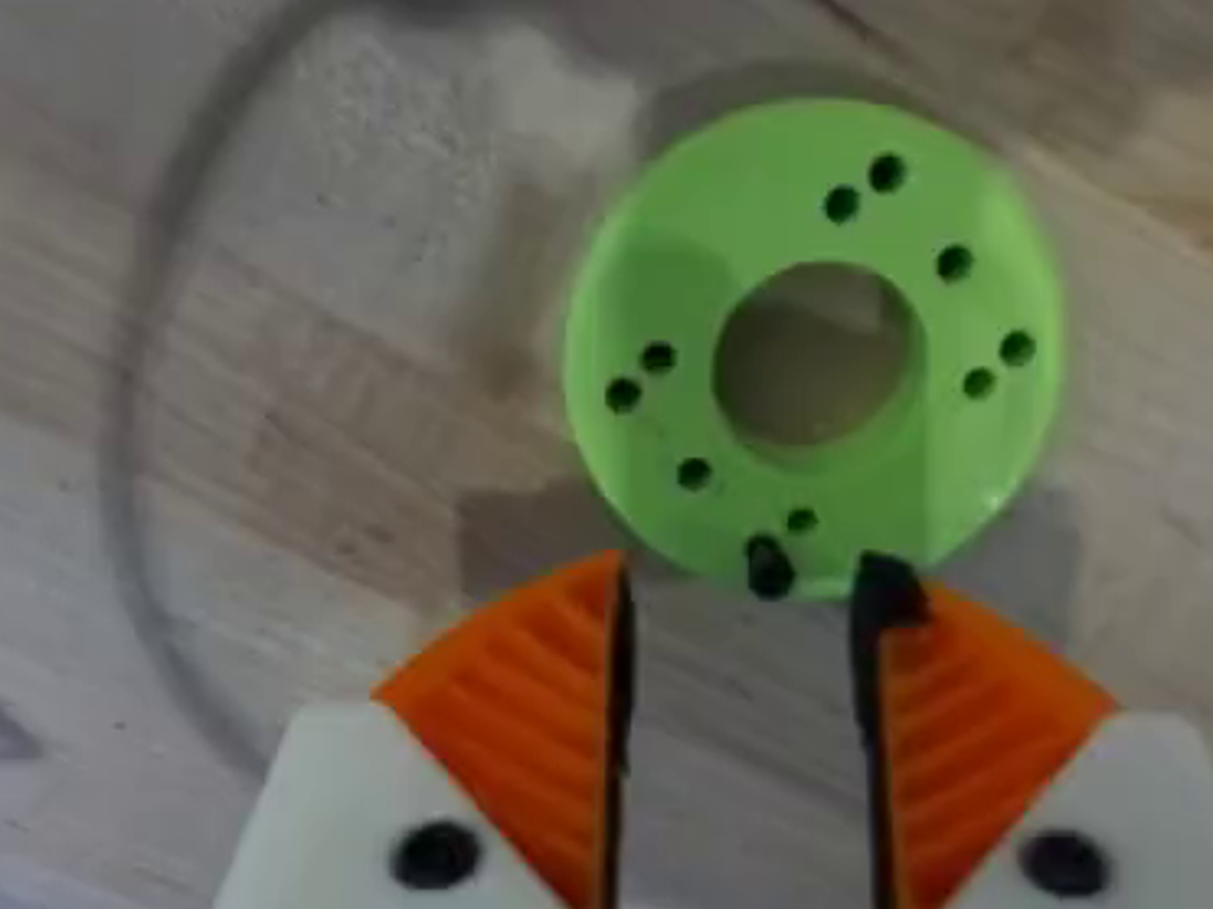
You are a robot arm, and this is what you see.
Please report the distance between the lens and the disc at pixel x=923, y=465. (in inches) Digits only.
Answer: 8.4
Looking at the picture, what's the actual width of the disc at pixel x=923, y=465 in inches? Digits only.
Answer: 3.4
